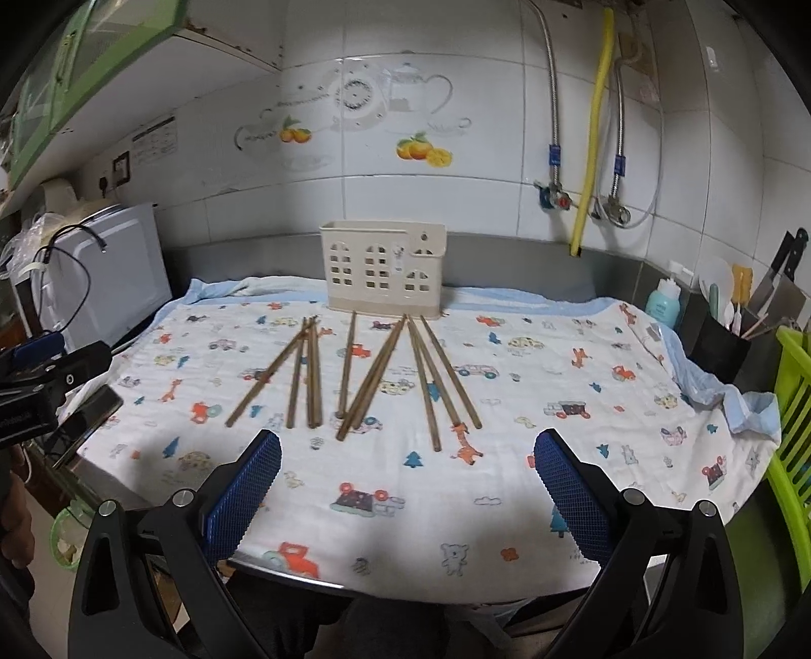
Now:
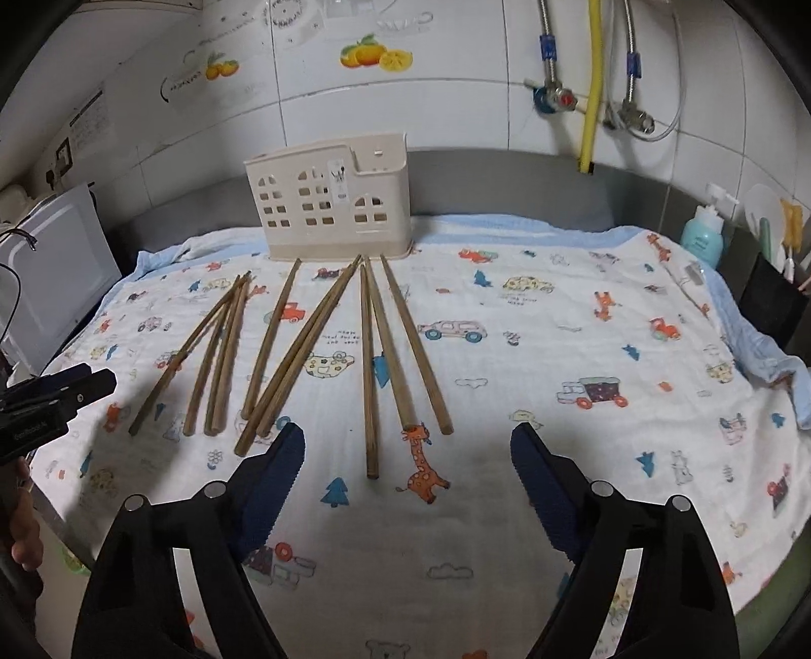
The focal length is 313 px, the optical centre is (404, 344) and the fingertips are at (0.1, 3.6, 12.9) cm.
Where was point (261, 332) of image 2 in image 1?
[337, 362]
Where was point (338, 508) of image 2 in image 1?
[415, 468]
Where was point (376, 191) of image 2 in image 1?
[424, 269]
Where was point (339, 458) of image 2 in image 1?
[413, 440]
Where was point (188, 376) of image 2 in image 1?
[279, 388]
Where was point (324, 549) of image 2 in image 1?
[409, 492]
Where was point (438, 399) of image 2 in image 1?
[471, 409]
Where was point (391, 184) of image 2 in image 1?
[435, 265]
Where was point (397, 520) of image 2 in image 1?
[453, 475]
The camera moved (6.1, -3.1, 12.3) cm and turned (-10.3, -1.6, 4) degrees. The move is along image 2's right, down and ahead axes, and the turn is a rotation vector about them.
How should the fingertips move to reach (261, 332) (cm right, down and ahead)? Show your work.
Match in image 1: (337, 362)
Lens distortion: too large to triangulate
Estimated depth ≈ 27.6 cm
Right of the camera ≈ -13.7 cm
Down from the camera ≈ -1.2 cm
From the fingertips = (right, down, depth) - fingertips = (-13.7, -1.2, 27.6) - (0.1, 3.6, 12.9) = (-13.8, -4.8, 14.7) cm
Between the fingers? no
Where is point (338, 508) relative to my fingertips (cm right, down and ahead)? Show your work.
Match in image 1: (415, 468)
Lens distortion: too large to triangulate
Estimated depth ≈ 15.4 cm
Right of the camera ≈ -3.7 cm
Down from the camera ≈ 9.1 cm
From the fingertips = (right, down, depth) - fingertips = (-3.7, 9.1, 15.4) - (0.1, 3.6, 12.9) = (-3.8, 5.5, 2.5) cm
Between the fingers? no
